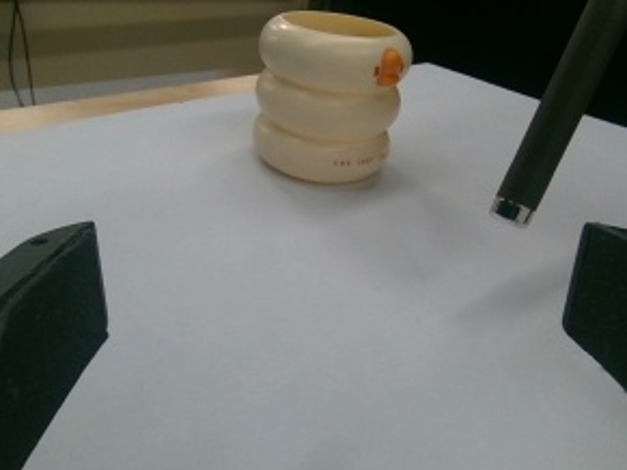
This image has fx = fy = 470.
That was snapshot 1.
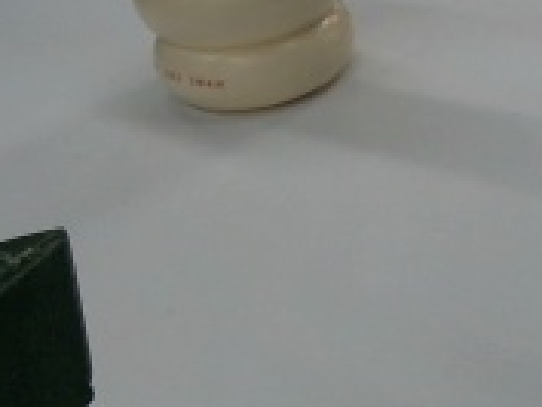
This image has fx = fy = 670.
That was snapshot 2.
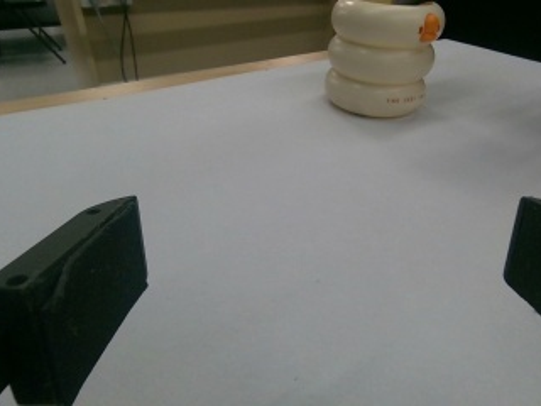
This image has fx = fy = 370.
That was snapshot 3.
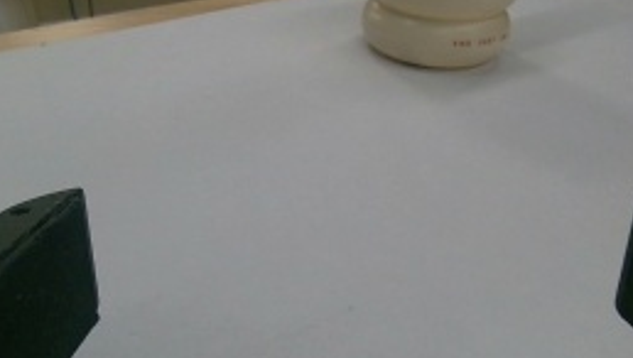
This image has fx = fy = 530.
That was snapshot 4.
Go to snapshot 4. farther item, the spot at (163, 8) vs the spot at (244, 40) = spot at (163, 8)
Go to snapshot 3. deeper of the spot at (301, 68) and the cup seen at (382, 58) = spot at (301, 68)
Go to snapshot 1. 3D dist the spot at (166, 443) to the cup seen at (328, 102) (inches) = 8
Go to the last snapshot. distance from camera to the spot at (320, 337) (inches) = 7
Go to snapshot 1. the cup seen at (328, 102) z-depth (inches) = 12
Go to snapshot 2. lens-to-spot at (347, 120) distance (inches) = 12
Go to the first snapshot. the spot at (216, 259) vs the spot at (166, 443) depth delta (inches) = 3
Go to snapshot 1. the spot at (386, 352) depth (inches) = 8
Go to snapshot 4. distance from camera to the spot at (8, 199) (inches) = 9
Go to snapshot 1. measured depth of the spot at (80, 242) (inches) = 3
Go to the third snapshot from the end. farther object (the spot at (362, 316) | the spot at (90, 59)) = spot at (90, 59)
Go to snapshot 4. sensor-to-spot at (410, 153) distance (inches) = 11
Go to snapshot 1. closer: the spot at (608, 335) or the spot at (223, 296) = spot at (608, 335)
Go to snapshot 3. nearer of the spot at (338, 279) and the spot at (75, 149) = spot at (338, 279)
